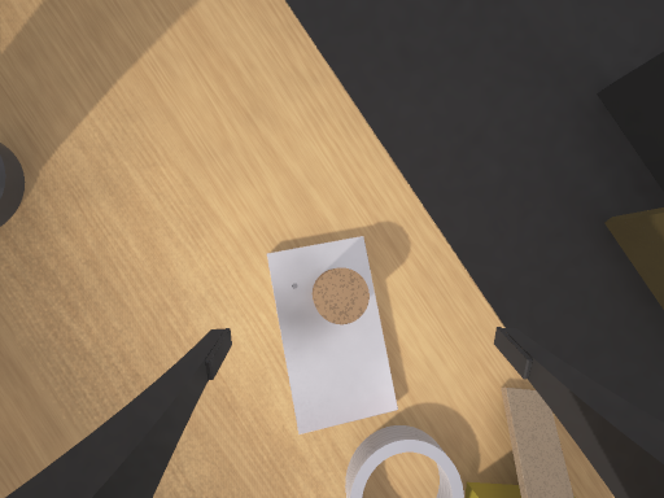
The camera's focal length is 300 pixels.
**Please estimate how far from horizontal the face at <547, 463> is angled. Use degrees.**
about 24°

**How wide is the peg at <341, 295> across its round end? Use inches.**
about 1.7 in

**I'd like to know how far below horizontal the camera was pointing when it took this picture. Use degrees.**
about 83°

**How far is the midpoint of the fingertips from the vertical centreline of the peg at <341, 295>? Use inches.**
about 0.4 in

